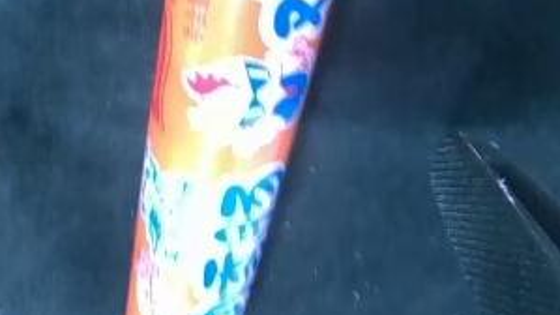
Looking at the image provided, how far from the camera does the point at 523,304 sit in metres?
0.104

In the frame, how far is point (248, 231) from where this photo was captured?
125 mm

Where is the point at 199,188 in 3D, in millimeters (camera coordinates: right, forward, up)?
(-16, 116, -6)

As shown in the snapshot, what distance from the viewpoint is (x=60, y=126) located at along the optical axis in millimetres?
127

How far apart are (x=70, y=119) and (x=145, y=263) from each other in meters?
0.036

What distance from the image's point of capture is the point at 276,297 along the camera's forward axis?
169 mm

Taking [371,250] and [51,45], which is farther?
[371,250]

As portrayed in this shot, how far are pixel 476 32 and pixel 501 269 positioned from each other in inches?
2.01

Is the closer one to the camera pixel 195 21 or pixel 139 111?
pixel 195 21

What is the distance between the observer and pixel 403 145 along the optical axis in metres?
0.149

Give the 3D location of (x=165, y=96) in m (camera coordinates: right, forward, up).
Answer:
(-0.021, 0.112, 0.011)

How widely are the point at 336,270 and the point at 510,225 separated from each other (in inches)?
2.60

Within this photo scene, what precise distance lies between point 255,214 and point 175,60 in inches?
1.42

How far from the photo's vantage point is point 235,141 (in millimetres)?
111

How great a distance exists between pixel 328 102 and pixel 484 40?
3.4 cm

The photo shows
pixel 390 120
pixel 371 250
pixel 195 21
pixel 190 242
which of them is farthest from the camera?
pixel 371 250

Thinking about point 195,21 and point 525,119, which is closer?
point 195,21

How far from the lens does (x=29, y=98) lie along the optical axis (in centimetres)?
12.2

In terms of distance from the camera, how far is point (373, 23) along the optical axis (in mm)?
130

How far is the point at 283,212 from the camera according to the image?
15.3cm

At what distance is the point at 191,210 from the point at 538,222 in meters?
0.060

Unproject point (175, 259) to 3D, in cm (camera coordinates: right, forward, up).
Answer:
(-2.2, 12.5, -2.1)

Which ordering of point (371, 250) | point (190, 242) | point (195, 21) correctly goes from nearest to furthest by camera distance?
1. point (195, 21)
2. point (190, 242)
3. point (371, 250)
